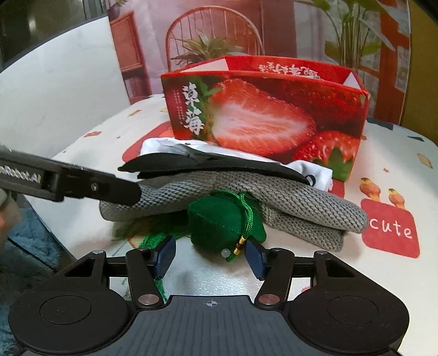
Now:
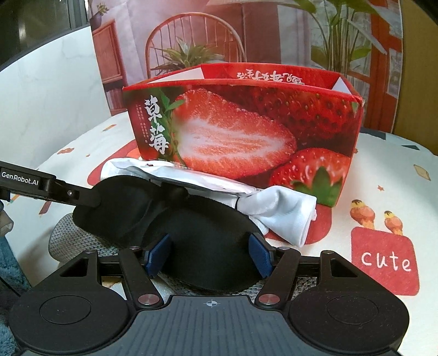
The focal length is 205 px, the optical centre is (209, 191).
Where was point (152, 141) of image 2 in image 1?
[187, 123]
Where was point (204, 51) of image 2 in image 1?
[223, 42]
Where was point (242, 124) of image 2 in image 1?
[272, 109]
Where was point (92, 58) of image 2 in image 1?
[110, 48]
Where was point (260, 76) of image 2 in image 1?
[280, 69]
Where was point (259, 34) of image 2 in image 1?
[277, 28]
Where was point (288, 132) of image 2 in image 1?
[310, 117]
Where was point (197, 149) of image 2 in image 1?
[230, 130]
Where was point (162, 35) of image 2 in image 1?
[182, 27]
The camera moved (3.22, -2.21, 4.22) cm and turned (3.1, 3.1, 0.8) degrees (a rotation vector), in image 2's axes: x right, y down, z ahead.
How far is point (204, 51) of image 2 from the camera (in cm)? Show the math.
Match in image 1: (223, 42)
Lens distortion: too large to triangulate
Estimated depth ≈ 61.0 cm
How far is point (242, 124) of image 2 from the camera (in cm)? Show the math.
Match in image 1: (272, 109)
Lens distortion: too large to triangulate
Estimated depth ≈ 21.6 cm
